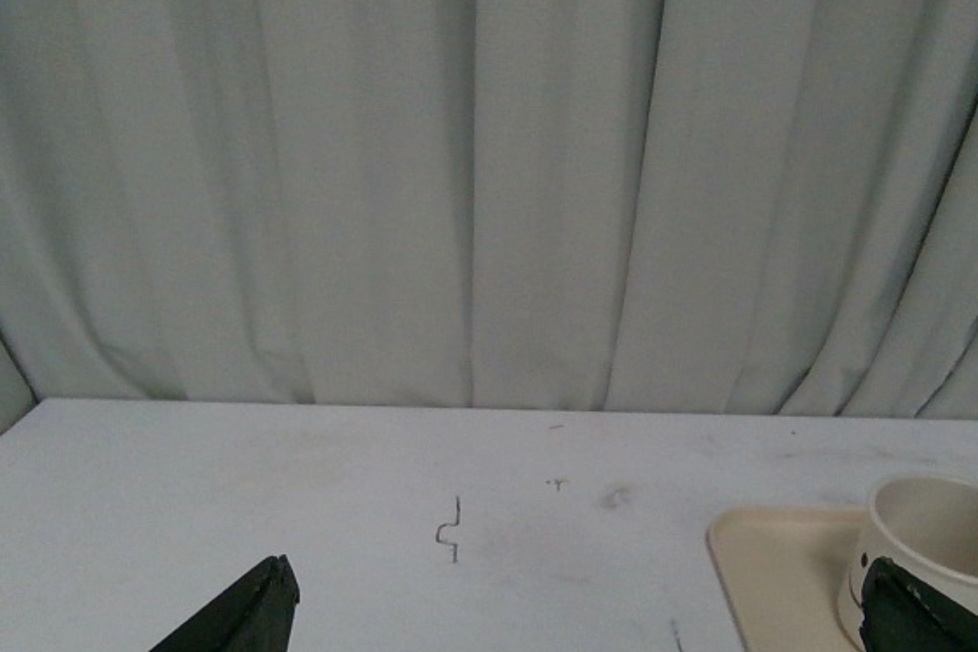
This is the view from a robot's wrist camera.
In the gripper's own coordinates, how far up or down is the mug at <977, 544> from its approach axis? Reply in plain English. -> It's 19.5 cm down in the gripper's frame.
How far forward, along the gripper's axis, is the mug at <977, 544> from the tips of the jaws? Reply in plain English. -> About 23.1 cm along the axis.
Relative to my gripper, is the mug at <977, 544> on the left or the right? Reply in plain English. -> The mug at <977, 544>? right.
